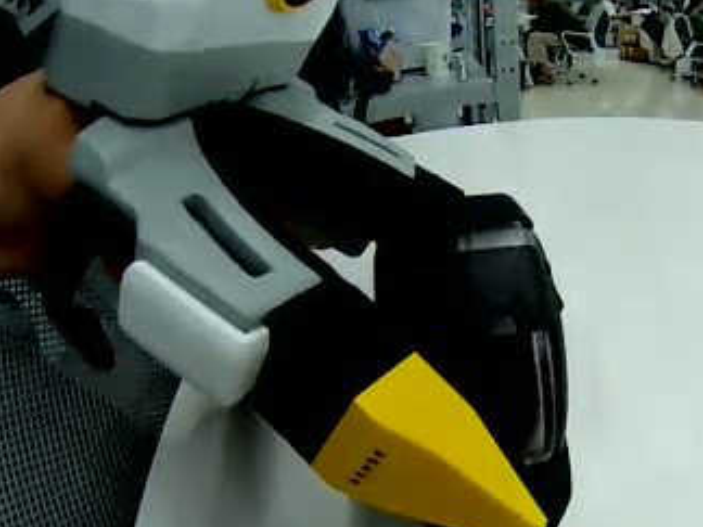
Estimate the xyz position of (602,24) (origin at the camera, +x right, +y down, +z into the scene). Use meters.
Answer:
(2.506, -2.940, 4.268)

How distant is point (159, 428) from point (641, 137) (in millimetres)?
459

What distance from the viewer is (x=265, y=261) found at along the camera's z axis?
0.096 m

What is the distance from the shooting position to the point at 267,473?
0.163 metres

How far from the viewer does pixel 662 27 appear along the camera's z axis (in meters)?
3.816

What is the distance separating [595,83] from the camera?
12.272 ft

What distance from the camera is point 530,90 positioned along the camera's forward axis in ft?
12.249

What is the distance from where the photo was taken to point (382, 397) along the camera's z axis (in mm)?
81

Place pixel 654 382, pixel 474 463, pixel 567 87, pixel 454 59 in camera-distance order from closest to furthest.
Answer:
pixel 474 463
pixel 654 382
pixel 454 59
pixel 567 87

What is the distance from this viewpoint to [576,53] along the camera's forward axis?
4.127m

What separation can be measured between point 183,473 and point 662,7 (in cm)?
607.8

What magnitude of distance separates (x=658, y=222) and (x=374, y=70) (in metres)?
0.897

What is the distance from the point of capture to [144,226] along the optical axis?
8.8 cm

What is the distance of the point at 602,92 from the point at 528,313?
423.3cm

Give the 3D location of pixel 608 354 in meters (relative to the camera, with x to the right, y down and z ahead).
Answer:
(0.104, 0.035, 0.164)

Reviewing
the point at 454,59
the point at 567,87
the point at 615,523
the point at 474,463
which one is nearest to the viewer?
the point at 474,463

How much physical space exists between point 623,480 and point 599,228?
0.562 feet

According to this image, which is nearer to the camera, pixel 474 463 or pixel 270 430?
pixel 474 463

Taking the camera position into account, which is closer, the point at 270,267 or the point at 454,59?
the point at 270,267

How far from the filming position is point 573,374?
160 mm

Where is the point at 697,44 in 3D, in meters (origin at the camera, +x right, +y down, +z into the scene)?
(3.260, -2.629, 3.512)

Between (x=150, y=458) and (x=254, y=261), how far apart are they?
6.83 inches
